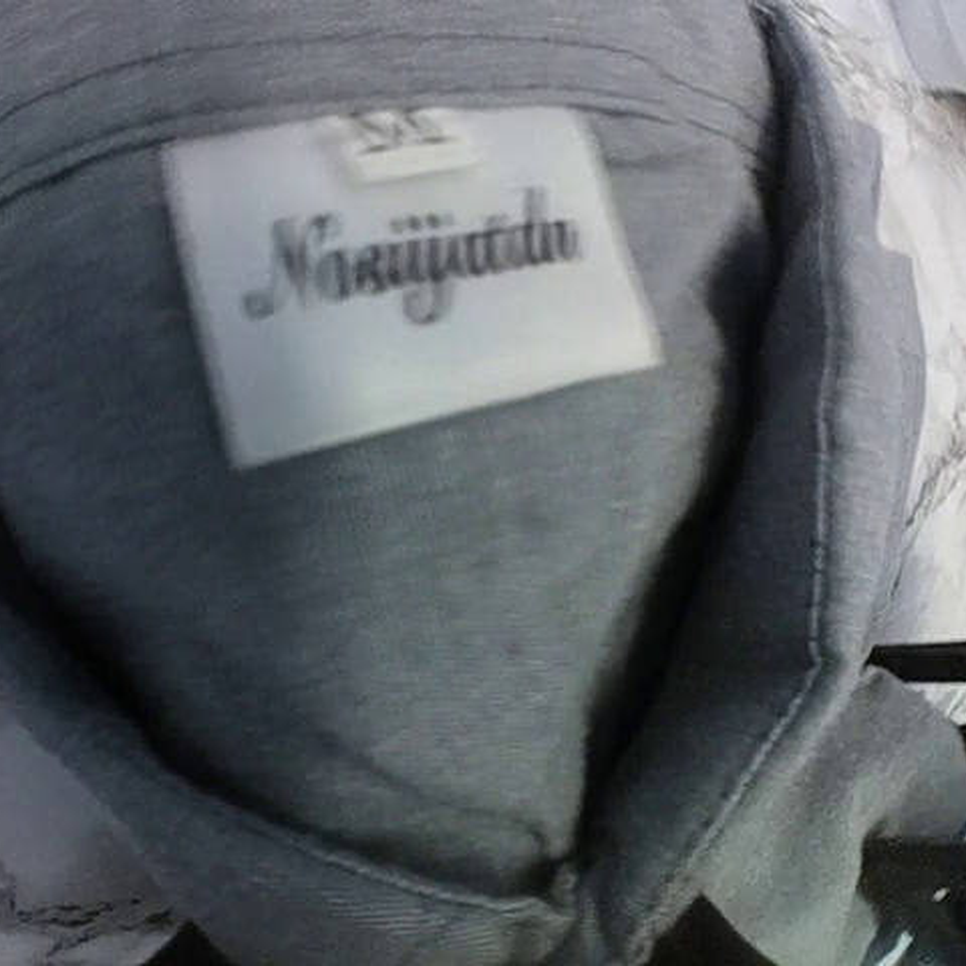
### Give the straight-line distance between the pinched grey cloth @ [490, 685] and the tool tip. In inches, please.
Estimated at 1.8 inches.

